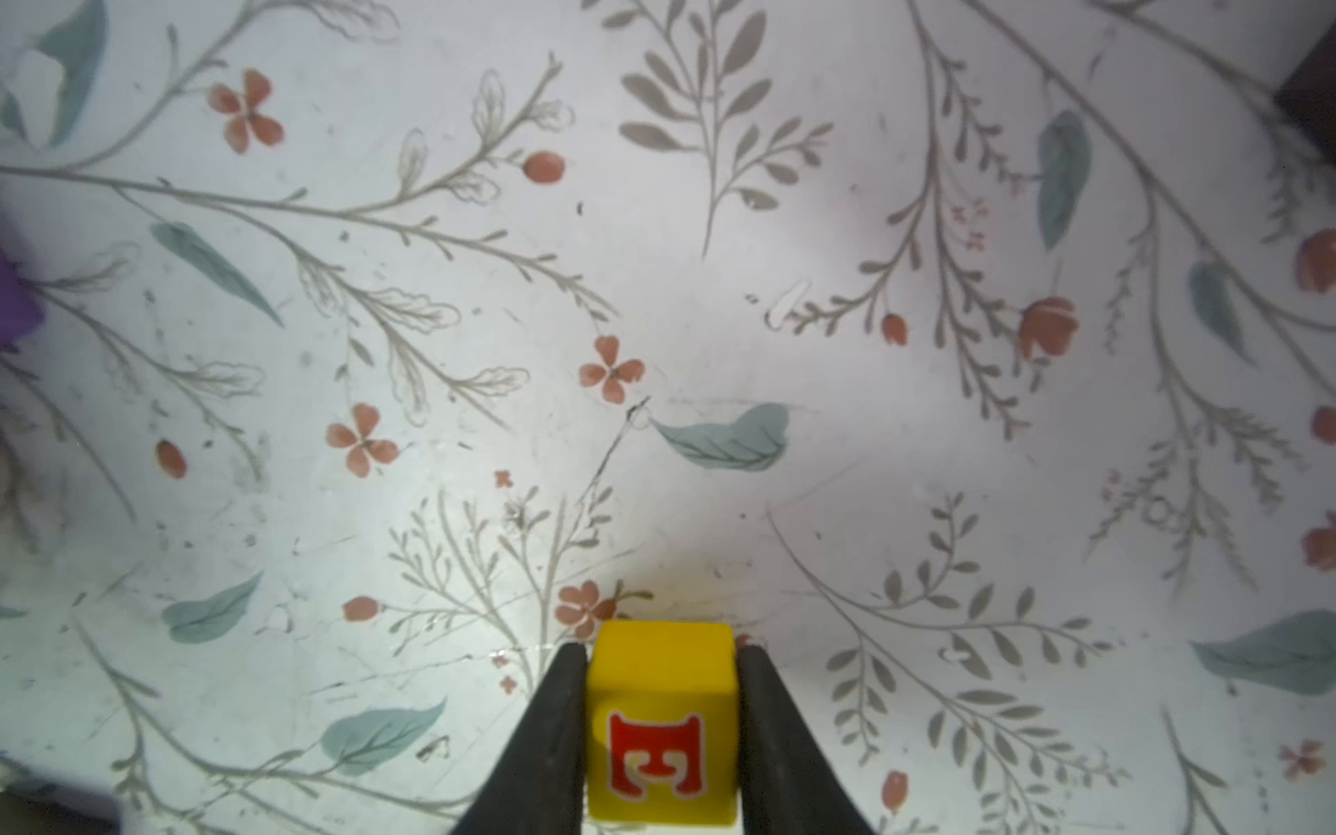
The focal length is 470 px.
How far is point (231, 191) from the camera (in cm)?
9.3
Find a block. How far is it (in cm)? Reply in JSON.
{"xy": [661, 682], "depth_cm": 8.2}
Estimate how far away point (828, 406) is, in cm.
9.8
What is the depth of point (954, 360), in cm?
9.6
